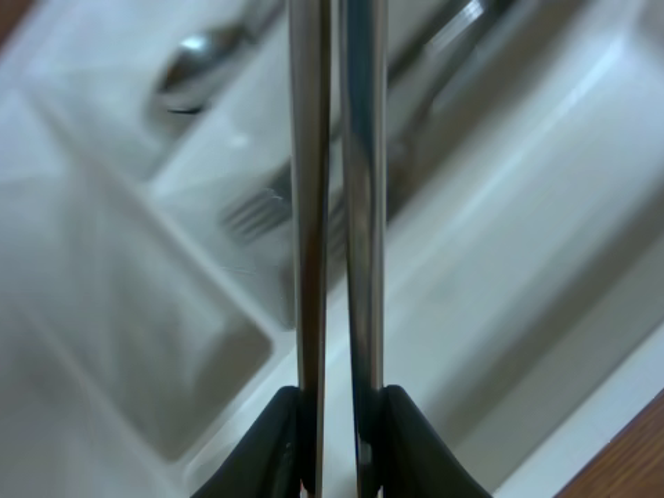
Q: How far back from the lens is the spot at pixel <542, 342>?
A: Its depth is about 206mm.
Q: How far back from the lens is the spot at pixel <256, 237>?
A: Its depth is about 245mm.
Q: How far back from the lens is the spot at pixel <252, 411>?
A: Its depth is about 202mm.
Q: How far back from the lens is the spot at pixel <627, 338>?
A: Its depth is about 173mm.
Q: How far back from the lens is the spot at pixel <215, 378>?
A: Its depth is about 249mm.
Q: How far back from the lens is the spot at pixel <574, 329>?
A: Its depth is about 203mm.
